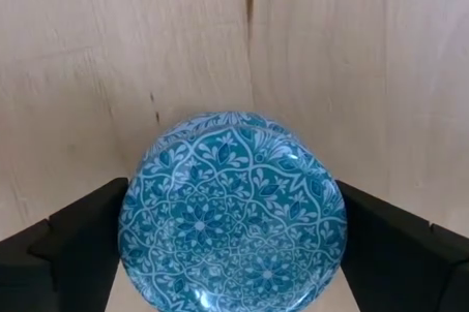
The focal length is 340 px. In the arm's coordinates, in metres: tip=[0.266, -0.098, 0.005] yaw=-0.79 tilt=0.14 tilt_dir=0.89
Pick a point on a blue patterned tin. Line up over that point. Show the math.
Blue patterned tin: at (234, 214)
Spot straight below the gripper: (225, 193)
Gap right in the image ≈ 0.000 m
Gap up in the image ≈ 0.004 m
Image right, in the arm's axes = (cos(yaw), sin(yaw)) = (cos(-0.79), sin(-0.79)) = (0.704, -0.710)
Image up, in the arm's axes = (-sin(yaw), cos(yaw)) = (0.710, 0.704)
Move = gap right × image right + gap up × image up = 0.000 × (0.704, -0.710) + 0.004 × (0.710, 0.704) = (0.003, 0.003) m
Target = tip + move = (0.266, -0.098) + (0.003, 0.003) = (0.269, -0.095) m
Length of the move = √(0.003² + 0.003²) = 0.004 m
Lined up before the move (within 0.02 m)? 0.004 < 0.02, so yes
